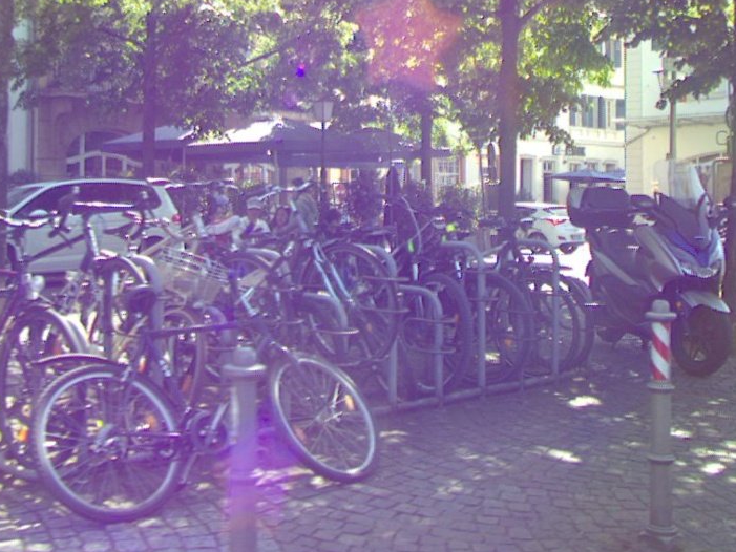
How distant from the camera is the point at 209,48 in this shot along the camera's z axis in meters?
18.3

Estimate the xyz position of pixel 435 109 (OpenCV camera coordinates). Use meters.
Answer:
(1.53, -3.74, 24.34)

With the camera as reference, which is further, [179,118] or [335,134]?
[335,134]

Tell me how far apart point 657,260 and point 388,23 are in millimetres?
8069

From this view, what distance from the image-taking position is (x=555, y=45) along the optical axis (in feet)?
52.0

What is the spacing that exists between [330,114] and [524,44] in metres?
5.67

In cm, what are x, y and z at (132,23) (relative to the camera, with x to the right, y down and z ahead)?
(-493, -509, 2110)

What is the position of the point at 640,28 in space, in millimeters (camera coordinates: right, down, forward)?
(2444, -2169, 9585)

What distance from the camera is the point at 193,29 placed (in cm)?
1761

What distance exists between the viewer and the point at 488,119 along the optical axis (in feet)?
55.1

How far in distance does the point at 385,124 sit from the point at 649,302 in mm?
20960

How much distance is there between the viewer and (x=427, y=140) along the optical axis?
25841 mm

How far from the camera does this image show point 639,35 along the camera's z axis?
9.55 meters

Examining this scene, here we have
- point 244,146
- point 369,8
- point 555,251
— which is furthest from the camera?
point 244,146

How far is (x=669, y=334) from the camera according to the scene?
794cm

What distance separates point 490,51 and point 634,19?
9305mm

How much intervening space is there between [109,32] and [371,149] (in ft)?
24.5

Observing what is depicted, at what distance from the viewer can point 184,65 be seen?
18.4 metres

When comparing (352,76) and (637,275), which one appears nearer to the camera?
(637,275)

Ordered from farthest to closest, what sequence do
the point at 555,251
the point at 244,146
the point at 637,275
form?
the point at 244,146, the point at 637,275, the point at 555,251

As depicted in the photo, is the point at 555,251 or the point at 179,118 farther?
the point at 179,118

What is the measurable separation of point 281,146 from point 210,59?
4.19m

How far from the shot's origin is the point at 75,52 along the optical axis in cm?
1862
